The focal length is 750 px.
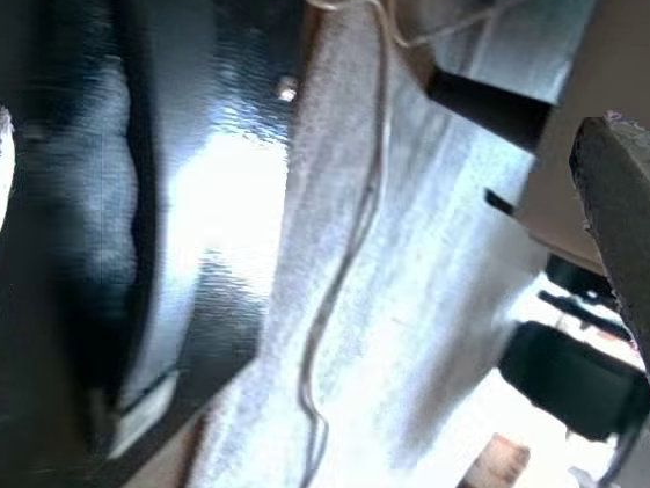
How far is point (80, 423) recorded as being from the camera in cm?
23.0

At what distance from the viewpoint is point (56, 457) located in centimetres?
22.7

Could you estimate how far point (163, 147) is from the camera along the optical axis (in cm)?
18.8

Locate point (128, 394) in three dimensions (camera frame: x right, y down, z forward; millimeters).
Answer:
(-61, 47, 228)

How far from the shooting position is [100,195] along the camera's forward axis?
19.5 centimetres

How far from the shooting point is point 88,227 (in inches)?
7.73

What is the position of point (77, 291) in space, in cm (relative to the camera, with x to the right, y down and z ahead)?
(-7.0, 1.3, 20.3)

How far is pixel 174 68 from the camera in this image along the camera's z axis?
0.181 metres

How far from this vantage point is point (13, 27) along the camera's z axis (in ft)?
0.491

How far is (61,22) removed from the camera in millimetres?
160

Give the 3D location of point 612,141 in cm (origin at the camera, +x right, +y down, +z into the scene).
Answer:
(4.3, -1.6, 11.7)

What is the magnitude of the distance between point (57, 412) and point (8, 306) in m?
0.048

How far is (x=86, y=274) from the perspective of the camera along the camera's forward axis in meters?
0.203
